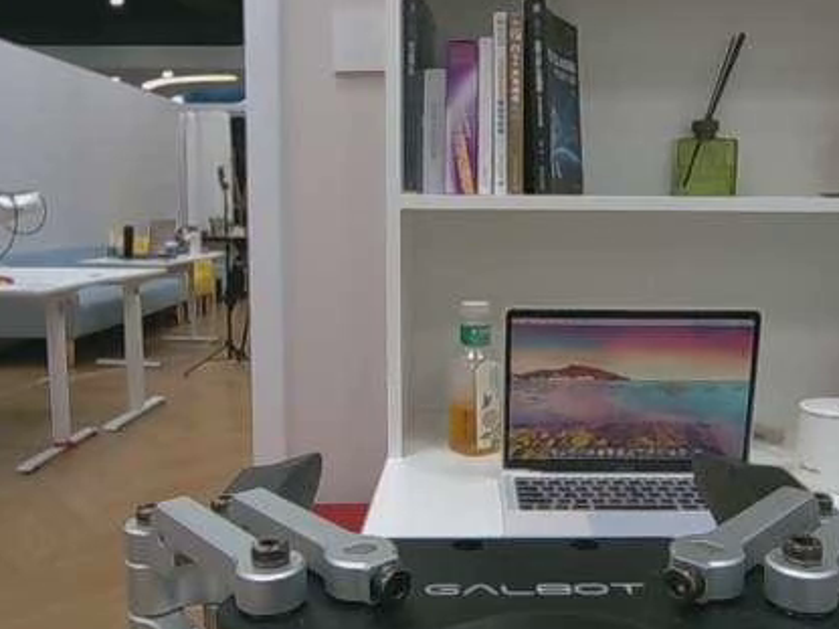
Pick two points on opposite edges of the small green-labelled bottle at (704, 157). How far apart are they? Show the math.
Physical size ≈ 9.4 cm
Opposite edges: (674, 157), (736, 157)
Apparent size = 736 - 674 = 62 px
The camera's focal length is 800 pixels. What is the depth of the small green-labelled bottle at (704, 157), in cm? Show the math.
Depth = focal length * physical size / apparent size = 800 * 9.4 / 62 = 121.3 cm
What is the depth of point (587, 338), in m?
0.929
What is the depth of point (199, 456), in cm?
341.8
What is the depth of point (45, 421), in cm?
394.0
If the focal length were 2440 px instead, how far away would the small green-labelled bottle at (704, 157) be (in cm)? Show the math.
Depth = focal length * physical size / apparent size = 2440 * 9.4 / 62 = 369.9 cm
